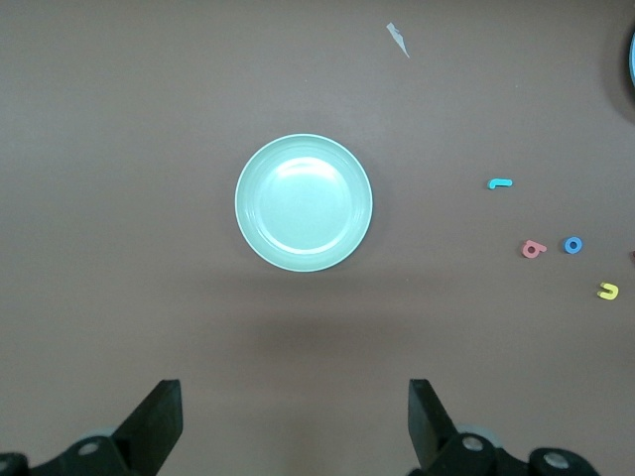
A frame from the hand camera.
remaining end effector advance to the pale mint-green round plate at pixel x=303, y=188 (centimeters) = 42
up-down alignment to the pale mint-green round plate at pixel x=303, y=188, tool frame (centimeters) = up: 11
